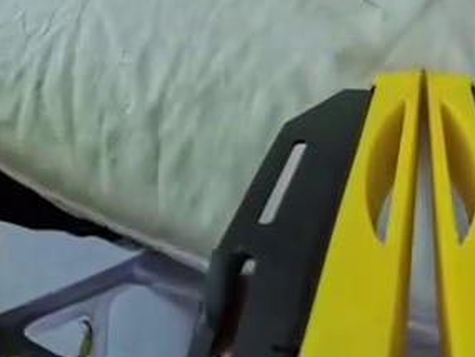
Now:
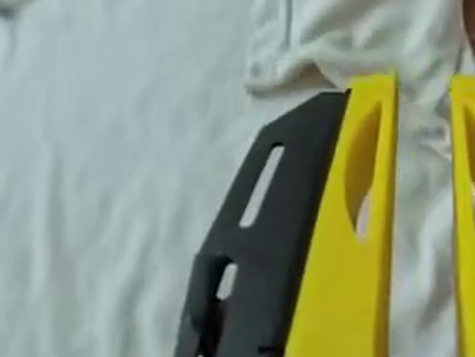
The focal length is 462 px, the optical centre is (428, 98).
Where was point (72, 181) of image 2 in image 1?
out of view
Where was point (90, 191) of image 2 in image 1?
out of view
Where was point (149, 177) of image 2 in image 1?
out of view
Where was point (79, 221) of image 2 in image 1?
out of view
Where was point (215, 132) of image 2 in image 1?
out of view
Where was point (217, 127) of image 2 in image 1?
out of view
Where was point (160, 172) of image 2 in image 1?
out of view
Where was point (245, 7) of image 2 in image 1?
out of view
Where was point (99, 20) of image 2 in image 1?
out of view
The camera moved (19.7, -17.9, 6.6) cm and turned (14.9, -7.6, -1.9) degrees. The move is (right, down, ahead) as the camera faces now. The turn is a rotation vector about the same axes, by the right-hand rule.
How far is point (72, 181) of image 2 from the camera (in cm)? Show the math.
Match in image 1: out of view, so can't triangulate
Depth by eye ≈ 23.1 cm
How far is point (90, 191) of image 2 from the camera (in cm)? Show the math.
Match in image 1: out of view, so can't triangulate
Depth by eye ≈ 22.7 cm
